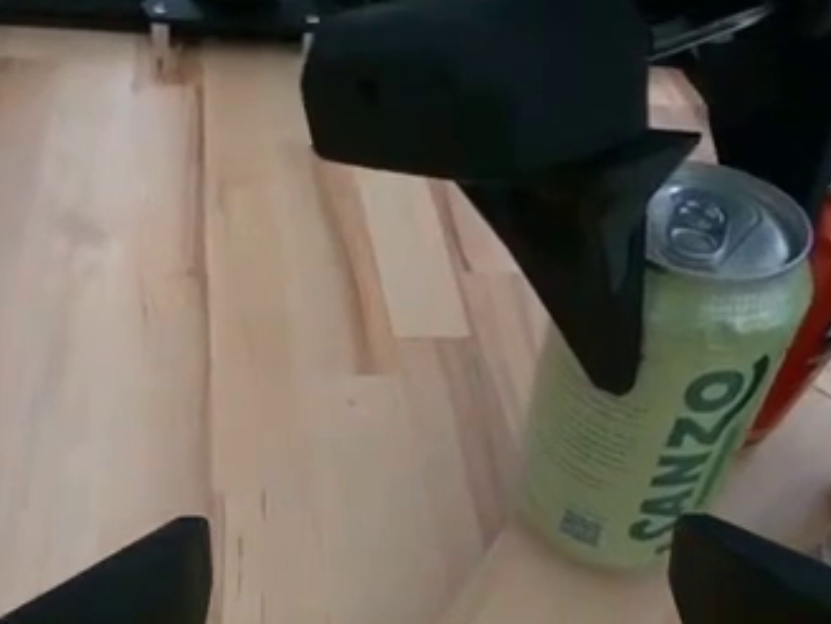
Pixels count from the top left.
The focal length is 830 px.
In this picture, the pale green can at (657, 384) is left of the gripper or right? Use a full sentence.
The pale green can at (657, 384) is positioned to the gripper's right.
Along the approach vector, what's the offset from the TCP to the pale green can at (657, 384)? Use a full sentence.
The along-axis distance from the fingertips to the pale green can at (657, 384) works out to 0.11 m.
